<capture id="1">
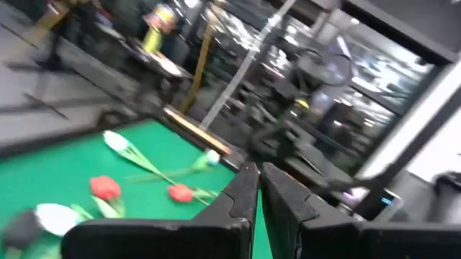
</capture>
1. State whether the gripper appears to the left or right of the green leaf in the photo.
right
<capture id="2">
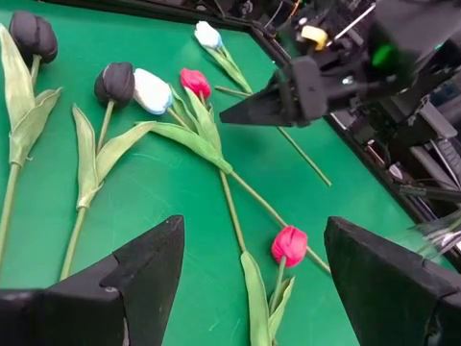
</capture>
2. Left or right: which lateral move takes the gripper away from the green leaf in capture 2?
right
